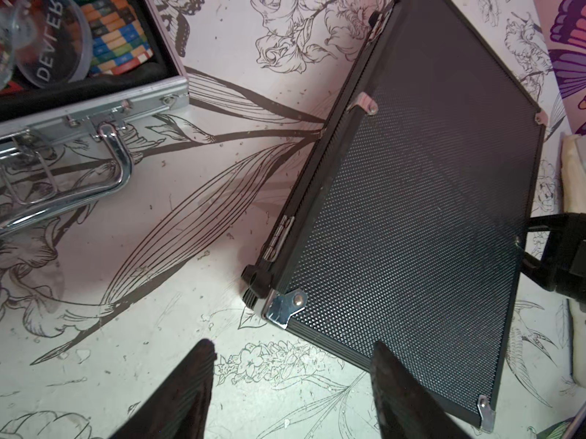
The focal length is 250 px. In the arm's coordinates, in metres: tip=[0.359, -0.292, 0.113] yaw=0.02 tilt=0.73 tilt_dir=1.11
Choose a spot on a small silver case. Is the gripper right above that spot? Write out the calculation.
Small silver case: at (66, 110)
Going straight down, the gripper lands at: (243, 307)
Offset right in the picture ≈ -0.105 m
Offset up in the picture ≈ 0.106 m
Picture right, in the arm's axes = (cos(yaw), sin(yaw)) = (cos(0.02), sin(0.02)) = (1.000, 0.020)
Picture up, in the arm's axes = (-sin(yaw), cos(yaw)) = (-0.020, 1.000)
Move = offset right × picture right + offset up × picture up = -0.105 × (1.000, 0.020) + 0.106 × (-0.020, 1.000) = (-0.107, 0.104) m
New position = tip + move = (0.359, -0.292) + (-0.107, 0.104) = (0.252, -0.188) m
Distance to move = √((-0.107)² + 0.104²) = 0.149 m
Lined up (within 0.02 m)? 0.149 ≥ 0.02, so no
